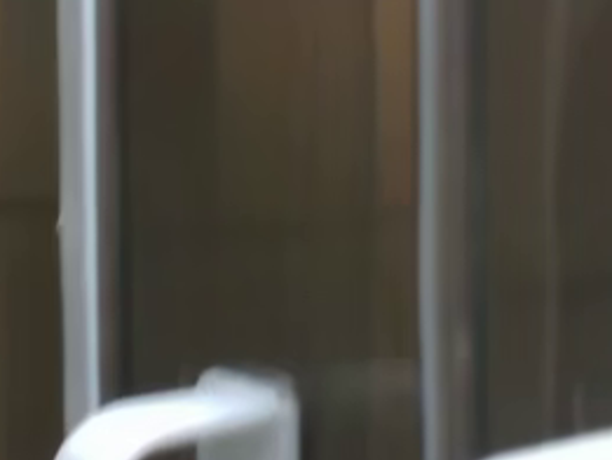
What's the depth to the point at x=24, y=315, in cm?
34.0 cm
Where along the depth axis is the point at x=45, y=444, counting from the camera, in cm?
34.8 cm
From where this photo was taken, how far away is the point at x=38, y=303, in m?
0.342 m
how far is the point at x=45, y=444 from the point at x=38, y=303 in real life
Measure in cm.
3.5 cm
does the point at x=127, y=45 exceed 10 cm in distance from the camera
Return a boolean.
True
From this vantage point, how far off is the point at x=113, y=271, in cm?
23.8 cm
